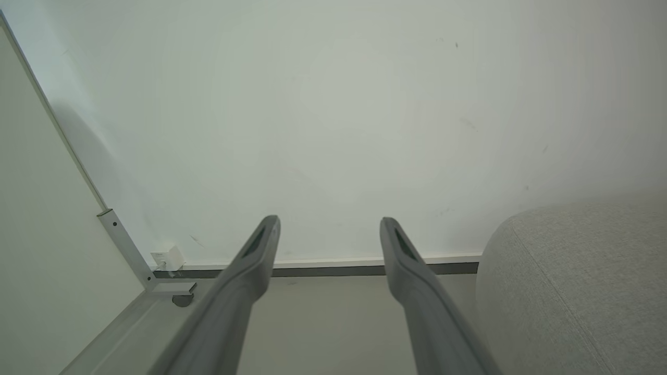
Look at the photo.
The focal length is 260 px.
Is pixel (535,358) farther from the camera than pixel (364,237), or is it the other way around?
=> pixel (364,237)
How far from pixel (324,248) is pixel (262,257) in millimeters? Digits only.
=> 729
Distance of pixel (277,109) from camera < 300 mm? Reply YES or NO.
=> NO.
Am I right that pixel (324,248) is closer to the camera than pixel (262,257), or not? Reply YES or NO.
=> NO.
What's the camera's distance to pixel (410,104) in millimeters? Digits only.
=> 564
